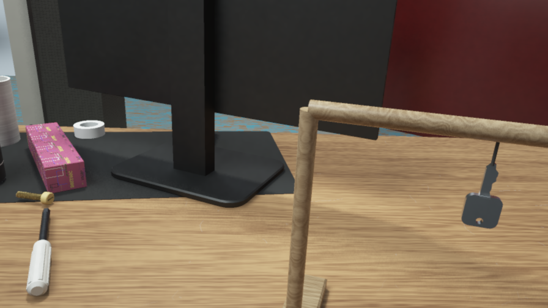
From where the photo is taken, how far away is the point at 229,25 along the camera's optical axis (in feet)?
1.774

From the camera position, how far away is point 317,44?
1.645ft

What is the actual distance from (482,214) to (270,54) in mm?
347

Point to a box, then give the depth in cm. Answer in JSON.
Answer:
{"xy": [55, 157], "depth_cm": 56.2}

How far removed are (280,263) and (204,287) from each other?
8.3 centimetres

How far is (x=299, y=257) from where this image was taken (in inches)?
11.48

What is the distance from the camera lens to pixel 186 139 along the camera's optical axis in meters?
0.592

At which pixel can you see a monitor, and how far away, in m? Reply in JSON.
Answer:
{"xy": [227, 76], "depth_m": 0.565}

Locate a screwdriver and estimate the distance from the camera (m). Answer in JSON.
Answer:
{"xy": [40, 260], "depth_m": 0.389}

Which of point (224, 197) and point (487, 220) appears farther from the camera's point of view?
point (224, 197)

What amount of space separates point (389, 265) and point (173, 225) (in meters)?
0.246

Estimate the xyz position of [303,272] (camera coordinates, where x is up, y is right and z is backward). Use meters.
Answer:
(-0.084, 0.021, -0.298)

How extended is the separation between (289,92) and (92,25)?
0.330 metres

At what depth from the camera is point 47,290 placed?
0.375 m

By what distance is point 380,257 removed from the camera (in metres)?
0.448

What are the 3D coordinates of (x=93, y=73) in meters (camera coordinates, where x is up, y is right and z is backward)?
(0.128, -0.284, -0.662)

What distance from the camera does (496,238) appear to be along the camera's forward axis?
1.630ft

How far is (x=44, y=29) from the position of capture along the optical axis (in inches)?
64.69

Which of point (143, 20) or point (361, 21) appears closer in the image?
point (361, 21)

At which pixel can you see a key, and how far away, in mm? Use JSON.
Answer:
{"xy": [483, 203], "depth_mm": 249}
